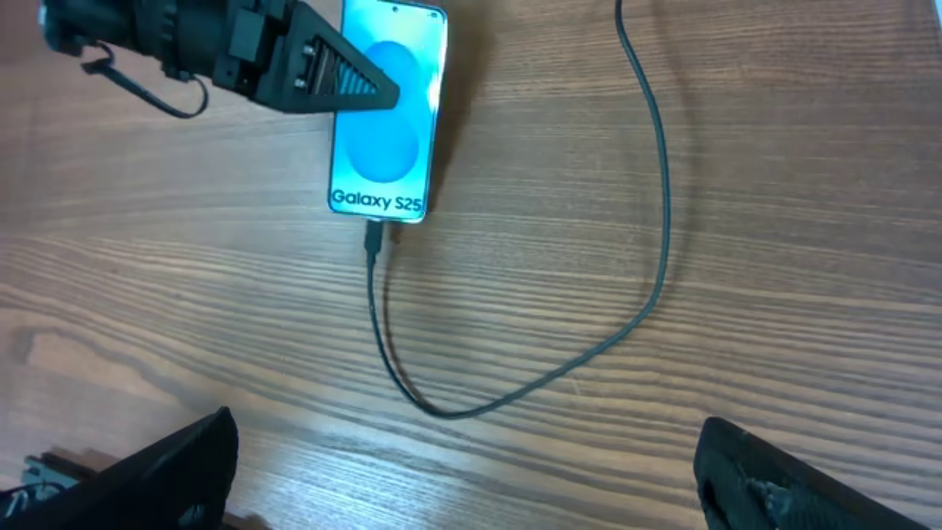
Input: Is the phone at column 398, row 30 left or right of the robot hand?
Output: Left.
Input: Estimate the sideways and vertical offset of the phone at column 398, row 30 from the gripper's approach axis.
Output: Left by 1.8 inches; up by 3.2 inches.
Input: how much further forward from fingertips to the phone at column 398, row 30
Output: 10.9 inches.
